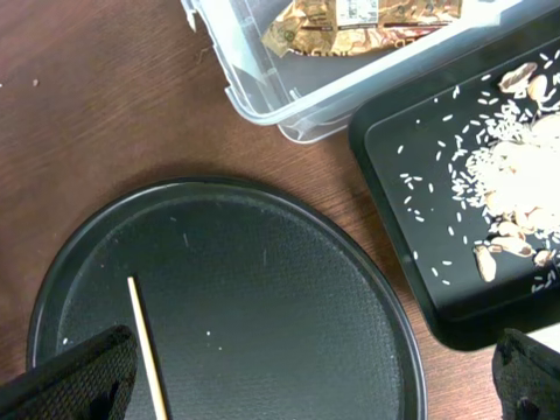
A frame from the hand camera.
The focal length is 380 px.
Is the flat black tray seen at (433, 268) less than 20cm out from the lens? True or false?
False
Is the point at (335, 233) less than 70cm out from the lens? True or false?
True
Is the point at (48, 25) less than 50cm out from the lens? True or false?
True
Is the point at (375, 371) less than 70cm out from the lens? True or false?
True
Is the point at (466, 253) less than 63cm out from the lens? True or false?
True
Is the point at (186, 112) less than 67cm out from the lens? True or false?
True
